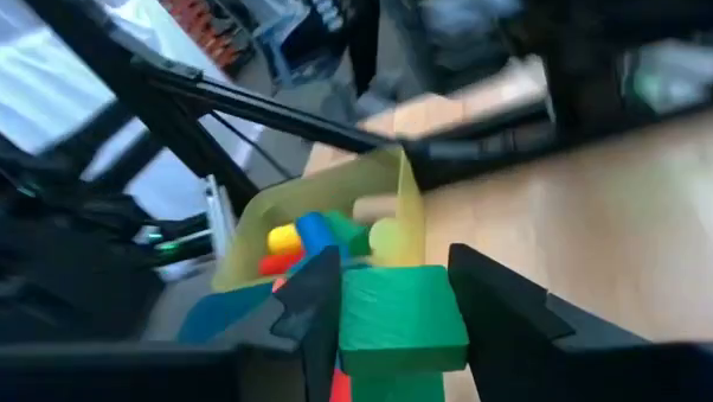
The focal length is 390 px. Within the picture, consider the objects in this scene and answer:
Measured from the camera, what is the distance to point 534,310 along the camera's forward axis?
0.067m

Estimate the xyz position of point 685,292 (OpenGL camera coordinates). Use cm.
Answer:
(18.6, -5.2, -21.4)

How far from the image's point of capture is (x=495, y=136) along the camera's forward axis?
0.354m

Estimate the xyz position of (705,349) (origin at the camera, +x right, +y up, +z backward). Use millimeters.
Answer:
(32, -14, -35)

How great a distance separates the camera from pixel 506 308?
7.1cm

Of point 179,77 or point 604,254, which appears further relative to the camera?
point 179,77

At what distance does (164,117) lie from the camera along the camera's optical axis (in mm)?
381

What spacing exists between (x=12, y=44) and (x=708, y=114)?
96.24 inches

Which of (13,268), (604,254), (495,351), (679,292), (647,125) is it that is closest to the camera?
(495,351)

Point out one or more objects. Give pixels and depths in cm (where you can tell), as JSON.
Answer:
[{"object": "teal tray", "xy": [222, 316], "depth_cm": 34.2}, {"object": "yellow tray", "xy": [399, 191]}, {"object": "green block", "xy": [399, 316], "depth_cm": 9.0}]

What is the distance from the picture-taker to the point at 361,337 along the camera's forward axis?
0.086 m

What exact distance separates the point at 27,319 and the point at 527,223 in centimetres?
58.1

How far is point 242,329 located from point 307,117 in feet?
1.040

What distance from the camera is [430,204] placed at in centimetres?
37.2

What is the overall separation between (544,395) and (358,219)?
0.313 metres

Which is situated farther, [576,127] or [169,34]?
[169,34]

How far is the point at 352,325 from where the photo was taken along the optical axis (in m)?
0.089

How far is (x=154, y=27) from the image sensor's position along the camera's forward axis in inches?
97.33
